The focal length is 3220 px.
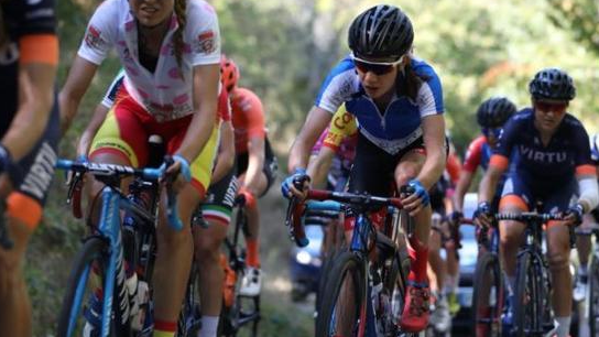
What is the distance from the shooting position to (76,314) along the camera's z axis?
42.6ft

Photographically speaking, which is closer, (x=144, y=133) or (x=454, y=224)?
(x=144, y=133)

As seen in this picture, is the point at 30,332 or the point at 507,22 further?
the point at 507,22

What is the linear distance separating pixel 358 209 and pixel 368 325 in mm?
649

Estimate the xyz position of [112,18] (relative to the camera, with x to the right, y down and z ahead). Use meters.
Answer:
(-0.89, -0.72, 15.30)

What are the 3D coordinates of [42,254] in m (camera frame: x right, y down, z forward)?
(-2.36, 0.79, 29.51)

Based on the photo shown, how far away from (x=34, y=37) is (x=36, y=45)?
0.11ft

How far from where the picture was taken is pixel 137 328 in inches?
576

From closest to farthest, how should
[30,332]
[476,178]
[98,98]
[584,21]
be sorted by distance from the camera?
[30,332]
[98,98]
[476,178]
[584,21]

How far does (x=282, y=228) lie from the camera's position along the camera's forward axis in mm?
79217

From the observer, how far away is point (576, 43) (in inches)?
2605

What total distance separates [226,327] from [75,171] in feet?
33.9

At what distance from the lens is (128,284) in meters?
14.3

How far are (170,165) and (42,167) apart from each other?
1515 mm

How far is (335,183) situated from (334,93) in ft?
35.3

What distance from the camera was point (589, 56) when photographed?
6710cm

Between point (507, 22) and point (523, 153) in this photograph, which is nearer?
point (523, 153)

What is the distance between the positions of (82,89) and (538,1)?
189 feet

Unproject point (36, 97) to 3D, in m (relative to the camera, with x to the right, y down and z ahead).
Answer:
(-0.95, -0.26, 11.68)

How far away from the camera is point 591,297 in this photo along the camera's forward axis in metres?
29.5

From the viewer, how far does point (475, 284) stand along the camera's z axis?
979 inches

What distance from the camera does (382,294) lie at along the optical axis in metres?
16.9

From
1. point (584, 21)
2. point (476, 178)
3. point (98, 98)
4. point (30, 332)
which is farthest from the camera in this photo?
point (584, 21)
